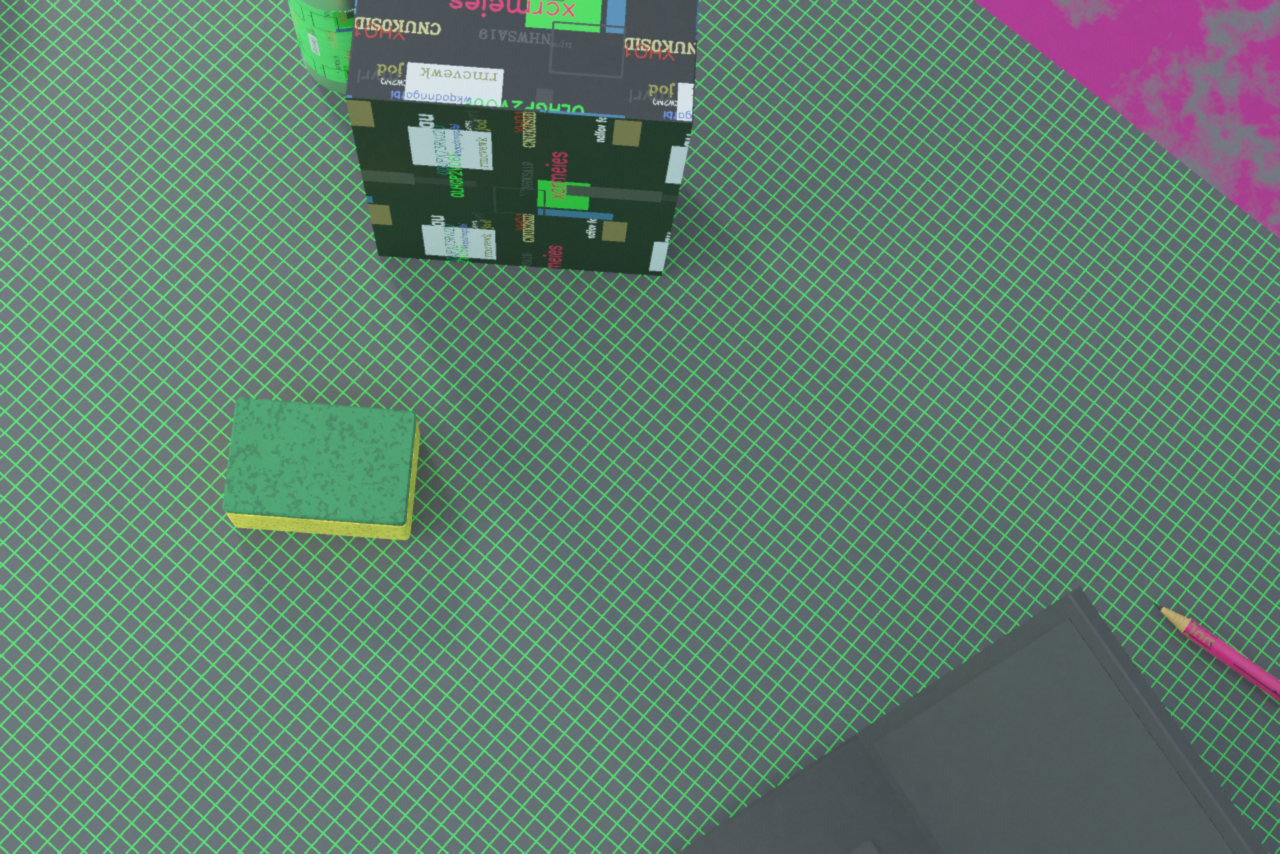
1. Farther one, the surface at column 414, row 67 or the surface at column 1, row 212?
the surface at column 1, row 212
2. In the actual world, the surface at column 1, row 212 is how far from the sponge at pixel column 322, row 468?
9.6 inches
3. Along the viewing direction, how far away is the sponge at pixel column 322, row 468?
38.0 inches
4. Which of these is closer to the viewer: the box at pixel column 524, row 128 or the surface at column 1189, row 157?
the box at pixel column 524, row 128
